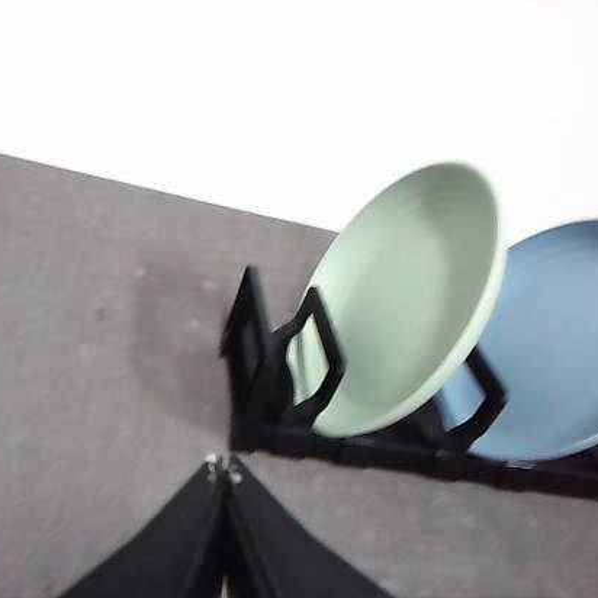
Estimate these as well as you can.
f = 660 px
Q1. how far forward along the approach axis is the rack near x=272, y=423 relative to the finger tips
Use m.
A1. Around 0.282m.

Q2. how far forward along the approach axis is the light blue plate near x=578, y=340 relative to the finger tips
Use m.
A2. Around 0.335m.

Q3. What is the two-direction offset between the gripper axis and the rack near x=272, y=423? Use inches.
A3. 1.3in to the right and 5.2in down.

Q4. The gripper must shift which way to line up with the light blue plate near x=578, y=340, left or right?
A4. Right.

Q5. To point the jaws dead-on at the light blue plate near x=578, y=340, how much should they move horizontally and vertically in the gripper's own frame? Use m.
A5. 0.256m to the right and 0.093m down.

